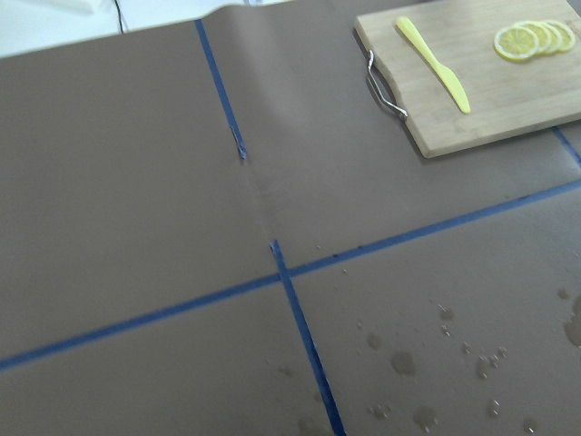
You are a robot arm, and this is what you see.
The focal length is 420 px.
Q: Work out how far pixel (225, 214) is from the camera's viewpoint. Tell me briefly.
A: Close to 19.0 inches.
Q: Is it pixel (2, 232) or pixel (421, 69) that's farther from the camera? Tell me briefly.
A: Pixel (421, 69), by depth.
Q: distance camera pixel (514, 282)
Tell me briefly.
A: I'd say 18.0 inches.
